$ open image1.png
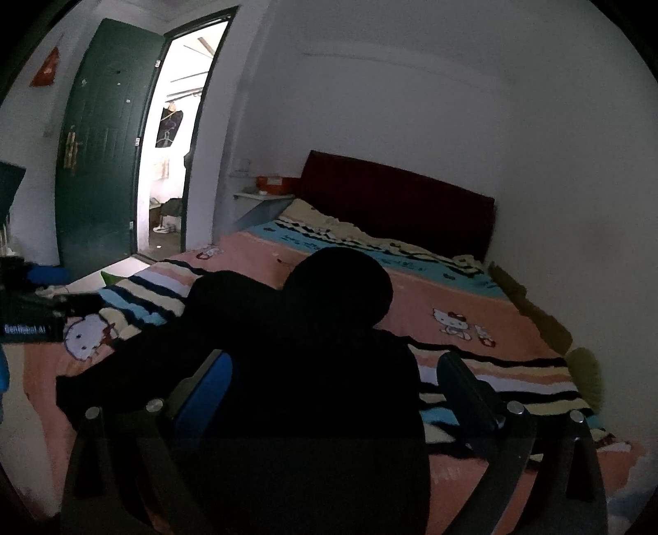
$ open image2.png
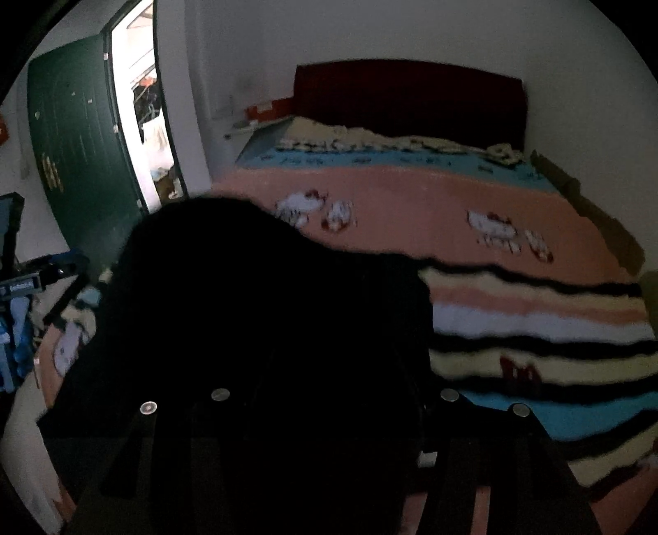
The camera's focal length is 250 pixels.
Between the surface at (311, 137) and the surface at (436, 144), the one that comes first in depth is the surface at (436, 144).
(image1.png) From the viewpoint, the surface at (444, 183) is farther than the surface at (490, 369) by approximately 1.05 meters.
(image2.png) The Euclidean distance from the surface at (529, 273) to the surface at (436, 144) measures 1.04 meters.
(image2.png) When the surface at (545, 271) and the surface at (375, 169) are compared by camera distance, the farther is the surface at (375, 169).
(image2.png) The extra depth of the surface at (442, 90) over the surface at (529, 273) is 0.66 meters.
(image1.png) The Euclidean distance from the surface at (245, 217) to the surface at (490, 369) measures 1.69 meters.
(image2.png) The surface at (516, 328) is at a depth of 0.31 meters.
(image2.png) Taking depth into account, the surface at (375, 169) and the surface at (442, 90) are 0.85 meters apart.
